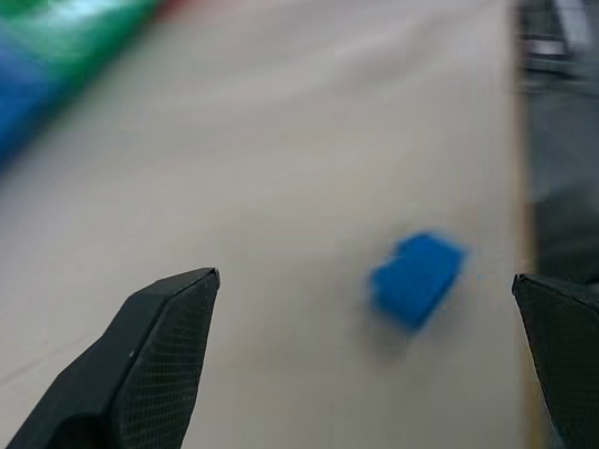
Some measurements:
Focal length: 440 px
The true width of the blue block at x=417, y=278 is 2.4 cm.
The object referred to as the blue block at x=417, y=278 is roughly 3.5 cm long.
